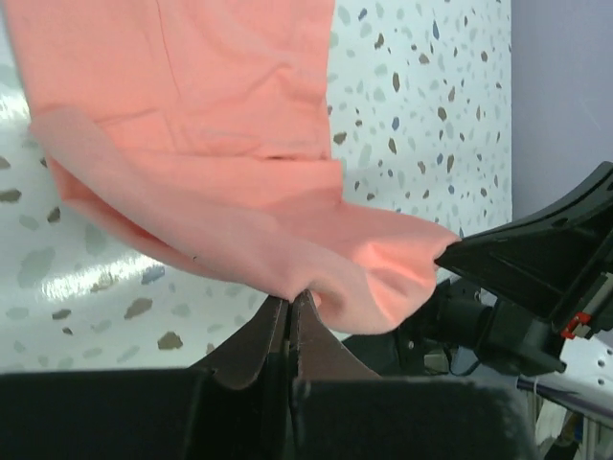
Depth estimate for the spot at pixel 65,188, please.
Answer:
220 mm
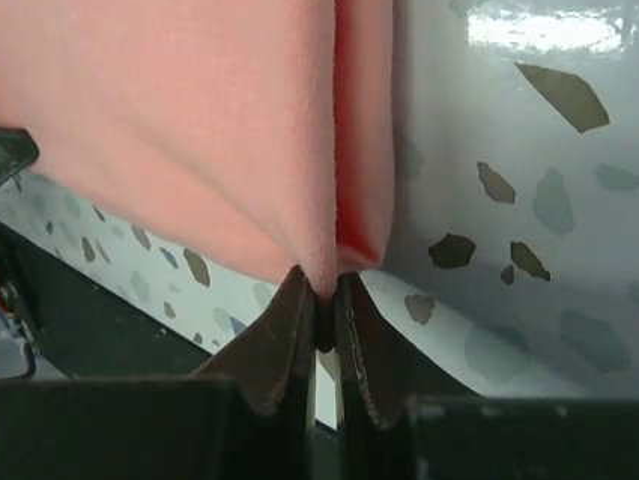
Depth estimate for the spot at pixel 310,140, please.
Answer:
125 mm
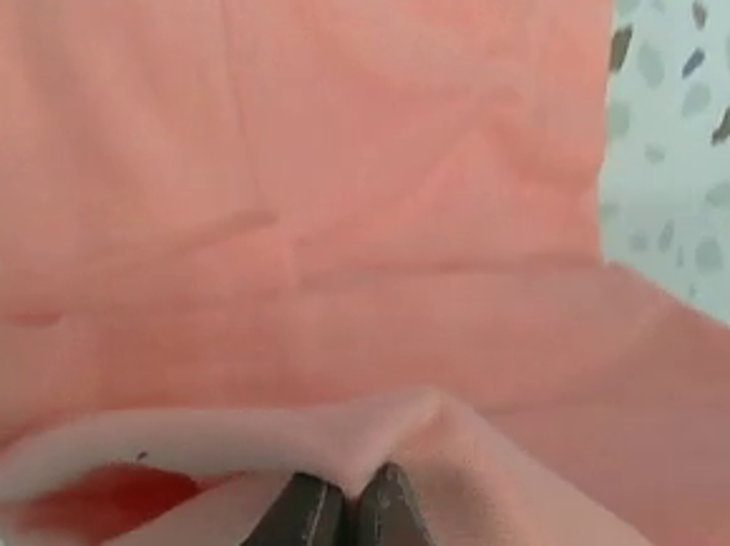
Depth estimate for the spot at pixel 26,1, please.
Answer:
249 mm
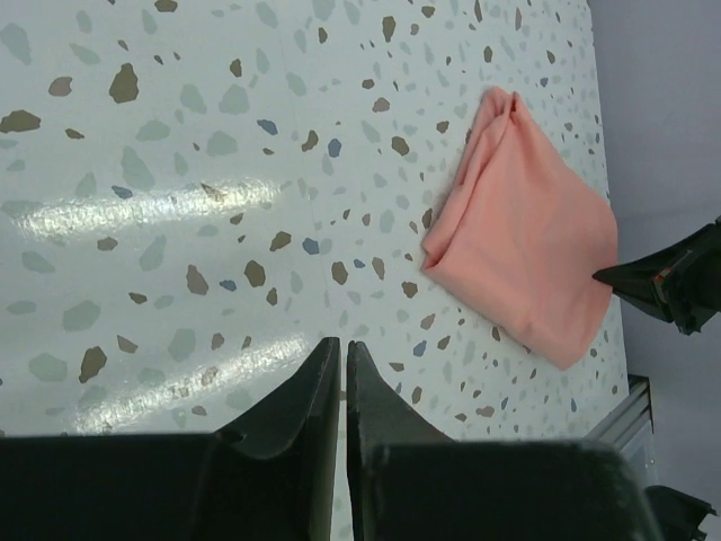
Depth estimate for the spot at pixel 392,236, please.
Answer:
384 mm
